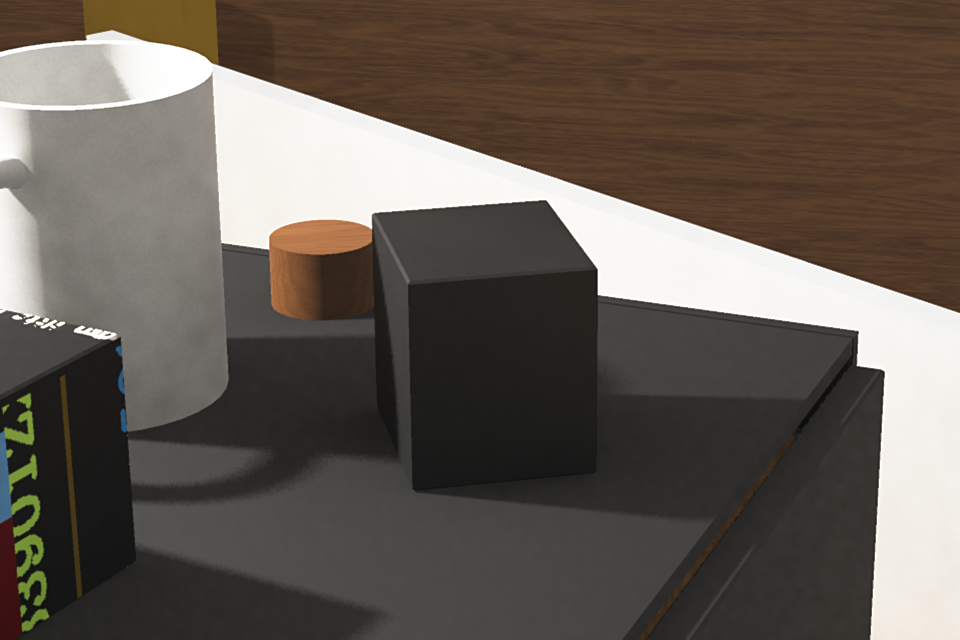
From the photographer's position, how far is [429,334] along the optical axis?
2.183 feet

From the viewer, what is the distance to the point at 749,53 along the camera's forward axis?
9.091 ft

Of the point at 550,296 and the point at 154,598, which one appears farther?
the point at 550,296

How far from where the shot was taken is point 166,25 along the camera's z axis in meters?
2.549

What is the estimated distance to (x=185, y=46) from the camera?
2.535 metres

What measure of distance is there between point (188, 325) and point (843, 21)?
2.100 m

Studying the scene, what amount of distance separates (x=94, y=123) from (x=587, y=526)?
181 mm

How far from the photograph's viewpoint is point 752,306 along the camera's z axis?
116.4cm

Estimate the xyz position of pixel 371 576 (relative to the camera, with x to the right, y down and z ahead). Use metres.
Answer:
(-0.029, 0.067, 0.633)

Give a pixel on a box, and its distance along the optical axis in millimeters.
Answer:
(485,343), 670 millimeters

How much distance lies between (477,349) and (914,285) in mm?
2219

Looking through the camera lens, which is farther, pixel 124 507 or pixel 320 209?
pixel 320 209

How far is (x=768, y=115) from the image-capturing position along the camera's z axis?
279.3cm

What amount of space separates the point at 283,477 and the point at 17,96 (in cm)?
15.6

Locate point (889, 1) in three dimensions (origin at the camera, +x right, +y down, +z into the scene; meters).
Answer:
(0.462, -0.359, 2.716)

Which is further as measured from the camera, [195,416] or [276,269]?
[276,269]

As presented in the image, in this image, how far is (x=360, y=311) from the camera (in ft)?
2.665

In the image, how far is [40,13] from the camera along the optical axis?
115.73 inches
